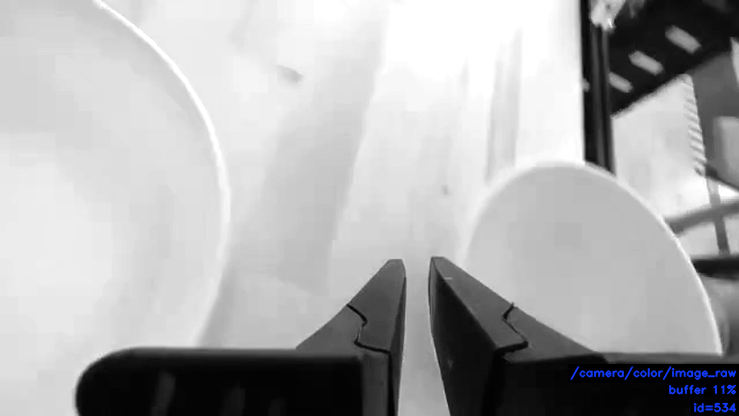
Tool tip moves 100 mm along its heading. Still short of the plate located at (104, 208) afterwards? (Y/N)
N
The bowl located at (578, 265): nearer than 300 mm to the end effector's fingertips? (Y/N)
Y
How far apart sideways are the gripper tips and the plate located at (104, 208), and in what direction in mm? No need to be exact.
left by 134 mm
